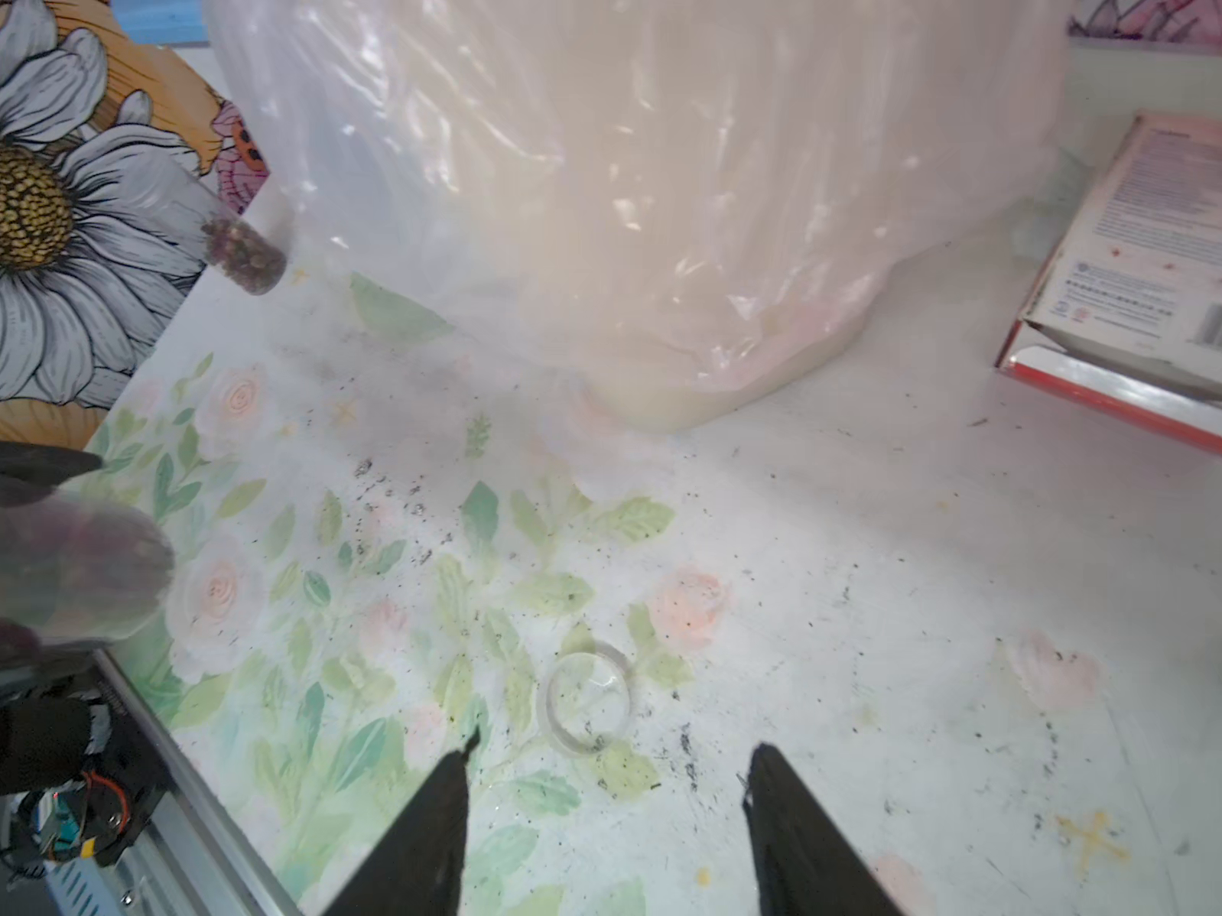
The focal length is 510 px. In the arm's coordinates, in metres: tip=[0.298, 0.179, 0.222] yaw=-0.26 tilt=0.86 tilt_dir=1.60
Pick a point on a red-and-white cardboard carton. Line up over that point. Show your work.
Red-and-white cardboard carton: at (1194, 261)
Going straight down, the gripper lands at: (728, 709)
Gap right in the picture: about 0.232 m
Gap up in the picture: about 0.188 m
Picture right, in the arm's axes = (cos(yaw), sin(yaw)) = (cos(-0.26), sin(-0.26)) = (0.966, -0.257)
Picture up, in the arm's axes = (-sin(yaw), cos(yaw)) = (0.257, 0.966)
Move = gap right * picture right + gap up * picture up = 0.232 * (0.966, -0.257) + 0.188 * (0.257, 0.966) = (0.272, 0.122) m
Goal = tip + move = (0.298, 0.179) + (0.272, 0.122) = (0.570, 0.301) m
Length of the move = sqrt(0.272^2 + 0.122^2) = 0.298 m
Lined up to begin with (within 0.02 m)? 0.298 >= 0.02, so no
